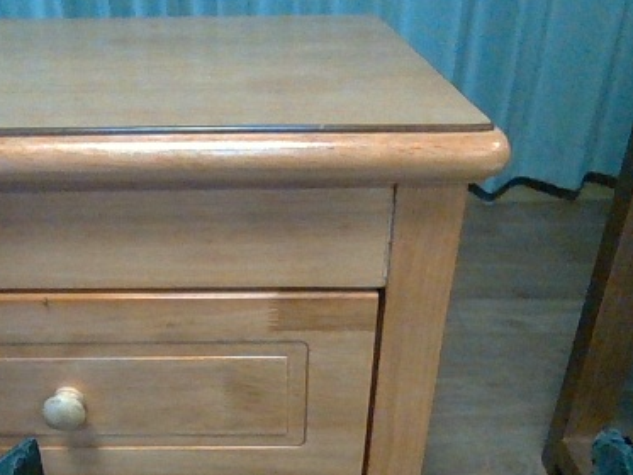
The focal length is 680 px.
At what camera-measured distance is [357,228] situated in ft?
1.174

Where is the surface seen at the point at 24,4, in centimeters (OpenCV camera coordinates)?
(-55.1, -44.1, 127.2)

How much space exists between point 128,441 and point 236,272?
0.144 metres

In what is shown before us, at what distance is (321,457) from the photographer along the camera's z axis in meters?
0.430

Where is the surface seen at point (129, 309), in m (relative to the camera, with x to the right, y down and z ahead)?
(-0.105, 0.040, 0.370)

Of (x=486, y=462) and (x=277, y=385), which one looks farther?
(x=486, y=462)

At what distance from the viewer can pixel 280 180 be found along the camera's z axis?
0.334 m

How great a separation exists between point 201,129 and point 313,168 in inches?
2.23

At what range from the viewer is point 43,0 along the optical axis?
127.3 centimetres

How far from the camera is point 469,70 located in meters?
1.476

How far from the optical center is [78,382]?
390 millimetres

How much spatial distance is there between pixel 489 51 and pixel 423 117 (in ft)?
3.937

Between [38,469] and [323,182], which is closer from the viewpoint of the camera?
[38,469]

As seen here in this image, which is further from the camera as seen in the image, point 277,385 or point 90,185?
point 277,385

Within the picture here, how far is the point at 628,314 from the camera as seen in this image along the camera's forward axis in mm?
713

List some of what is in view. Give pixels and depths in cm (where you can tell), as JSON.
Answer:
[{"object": "cabinet", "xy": [114, 78]}, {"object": "larger cream knob", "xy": [65, 407], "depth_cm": 37.8}]

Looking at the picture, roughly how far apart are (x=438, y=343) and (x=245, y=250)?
0.127 meters

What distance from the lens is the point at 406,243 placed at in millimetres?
364
